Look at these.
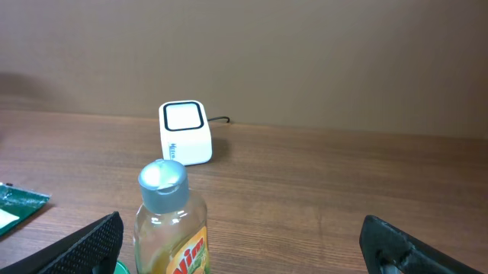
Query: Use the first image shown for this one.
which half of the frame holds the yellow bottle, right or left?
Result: left
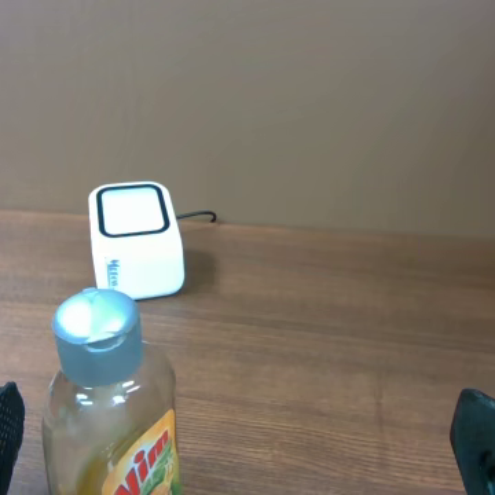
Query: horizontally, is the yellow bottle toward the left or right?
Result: left
